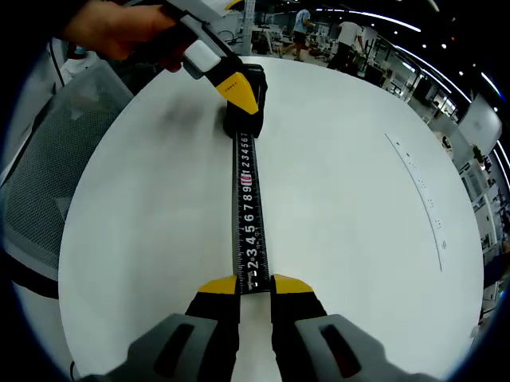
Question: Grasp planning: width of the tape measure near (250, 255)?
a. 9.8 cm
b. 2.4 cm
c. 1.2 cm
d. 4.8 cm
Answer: b. 2.4 cm

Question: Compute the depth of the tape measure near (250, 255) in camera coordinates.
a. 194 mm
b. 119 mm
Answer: b. 119 mm

